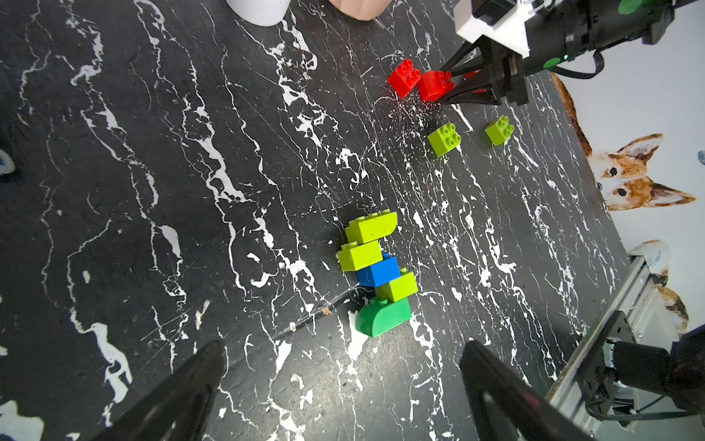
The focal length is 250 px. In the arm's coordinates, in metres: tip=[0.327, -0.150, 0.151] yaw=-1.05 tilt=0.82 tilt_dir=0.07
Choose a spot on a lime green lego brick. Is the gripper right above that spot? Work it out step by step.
Lime green lego brick: pixel (368, 228)
Spot straight below the gripper: (277, 315)
Error right in the picture ≈ 0.073 m
Error up in the picture ≈ 0.072 m
Picture right, in the arm's axes = (cos(yaw), sin(yaw)) = (cos(-1.05), sin(-1.05)) = (0.498, -0.867)
Picture up, in the arm's axes = (-sin(yaw), cos(yaw)) = (0.867, 0.498)
Move = error right × picture right + error up × picture up = 0.073 × (0.498, -0.867) + 0.072 × (0.867, 0.498) = (0.099, -0.027) m
Goal = tip + move = (0.327, -0.150) + (0.099, -0.027) = (0.426, -0.177) m
Length of the move = √(0.099² + (-0.027)²) = 0.103 m
Lined up (within 0.02 m)? 0.103 ≥ 0.02, so no
